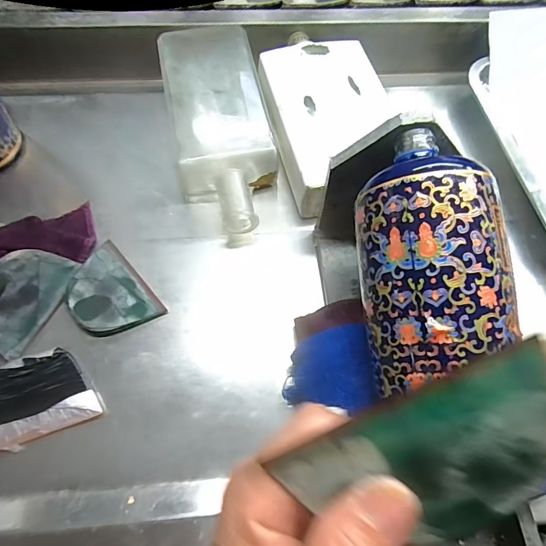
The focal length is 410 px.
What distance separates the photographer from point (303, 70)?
1.278 feet

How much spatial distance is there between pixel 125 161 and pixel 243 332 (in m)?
0.203

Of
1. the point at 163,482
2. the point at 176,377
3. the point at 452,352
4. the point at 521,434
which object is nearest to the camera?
the point at 521,434

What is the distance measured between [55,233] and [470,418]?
0.345 m

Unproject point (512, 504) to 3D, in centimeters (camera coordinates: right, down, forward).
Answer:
(7.9, 7.7, 13.4)

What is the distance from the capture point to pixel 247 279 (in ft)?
1.168

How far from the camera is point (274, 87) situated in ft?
1.251

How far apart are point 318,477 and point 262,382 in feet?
0.563

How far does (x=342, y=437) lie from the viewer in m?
0.139

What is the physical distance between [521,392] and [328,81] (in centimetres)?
33.7

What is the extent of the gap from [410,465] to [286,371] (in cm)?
18.3

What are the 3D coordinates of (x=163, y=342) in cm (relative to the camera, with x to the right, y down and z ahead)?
(-8.8, 5.5, 32.5)

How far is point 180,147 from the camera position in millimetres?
349

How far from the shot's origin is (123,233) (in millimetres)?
360

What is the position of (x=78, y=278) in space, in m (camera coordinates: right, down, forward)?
(-0.160, 0.004, 0.335)

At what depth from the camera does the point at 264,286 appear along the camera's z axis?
0.353m

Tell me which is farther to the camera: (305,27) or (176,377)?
(305,27)

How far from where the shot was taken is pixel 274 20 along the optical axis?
0.448 meters

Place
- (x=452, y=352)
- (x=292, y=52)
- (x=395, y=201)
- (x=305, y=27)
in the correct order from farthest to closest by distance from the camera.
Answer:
(x=305, y=27) > (x=292, y=52) > (x=395, y=201) > (x=452, y=352)

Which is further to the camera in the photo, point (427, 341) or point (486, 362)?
point (427, 341)

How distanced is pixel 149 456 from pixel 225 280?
147 mm

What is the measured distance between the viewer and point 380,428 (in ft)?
0.444
